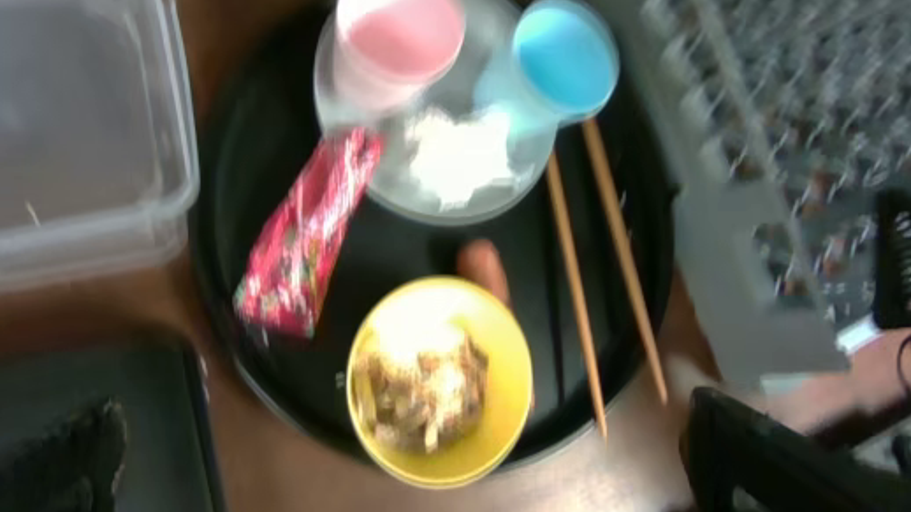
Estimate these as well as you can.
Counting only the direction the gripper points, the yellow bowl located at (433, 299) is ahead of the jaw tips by 9.5 inches.
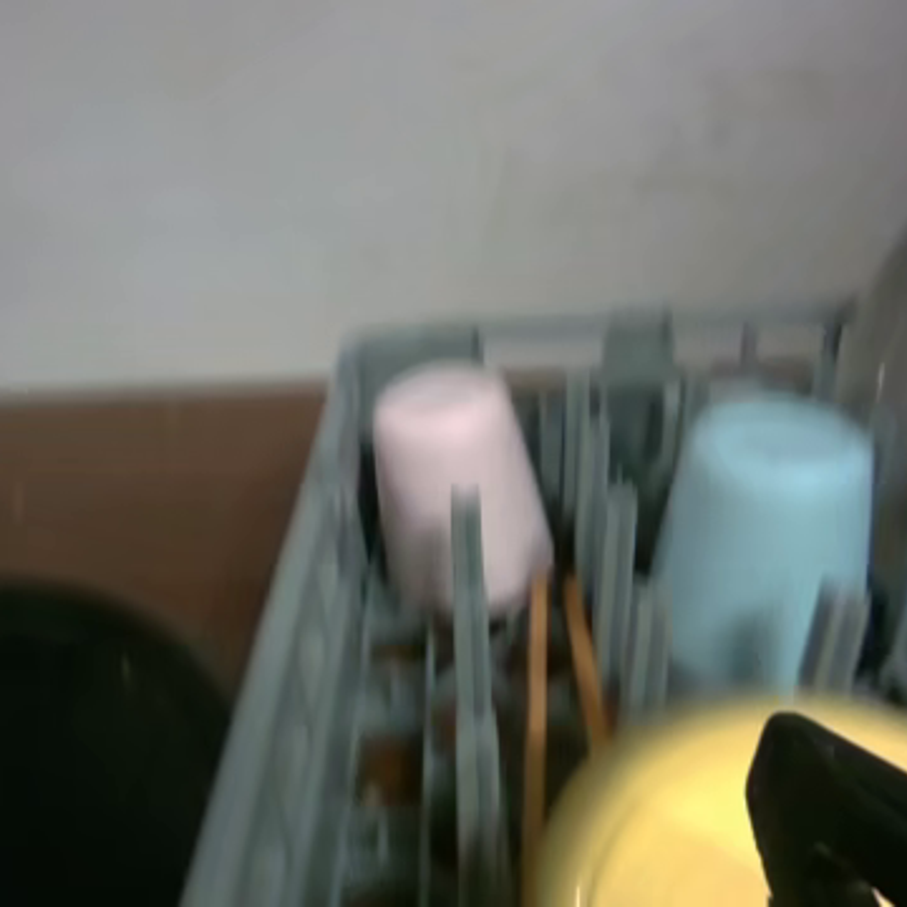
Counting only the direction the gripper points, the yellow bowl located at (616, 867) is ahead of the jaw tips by 1.4 inches.
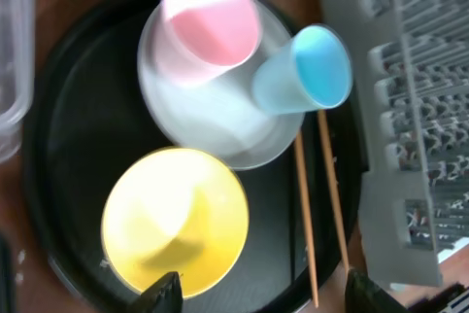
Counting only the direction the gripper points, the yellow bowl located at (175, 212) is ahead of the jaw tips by 7.1 inches.
